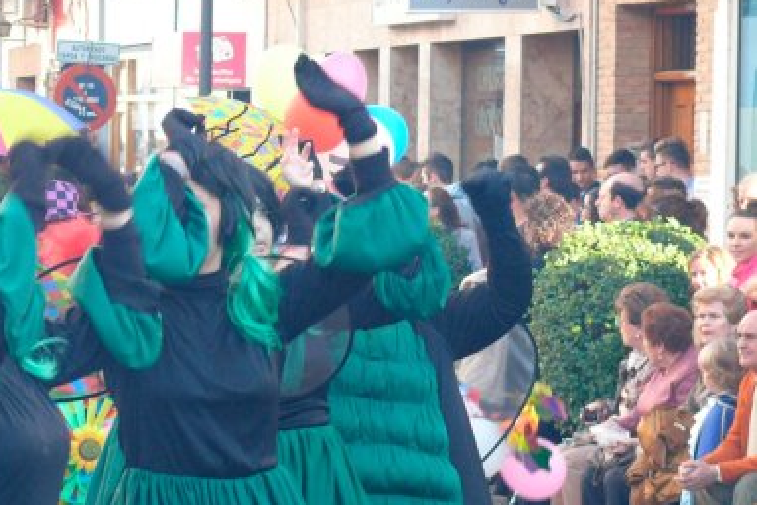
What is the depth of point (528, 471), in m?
7.227
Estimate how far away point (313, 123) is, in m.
6.359
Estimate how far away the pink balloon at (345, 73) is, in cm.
680.5
